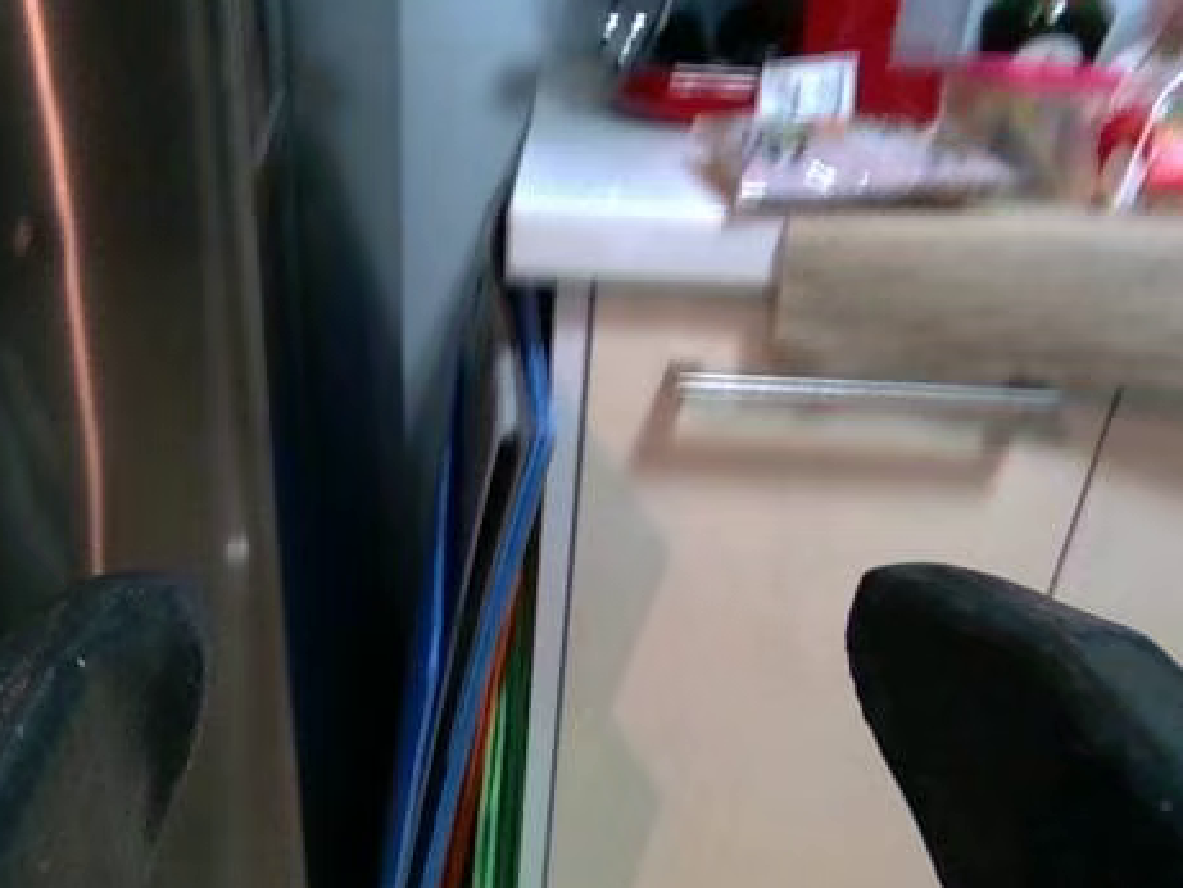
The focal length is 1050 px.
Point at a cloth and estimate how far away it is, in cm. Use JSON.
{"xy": [1068, 298], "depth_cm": 51.4}
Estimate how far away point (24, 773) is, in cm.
6.6
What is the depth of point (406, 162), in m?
1.07
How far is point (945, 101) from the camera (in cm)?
57.4
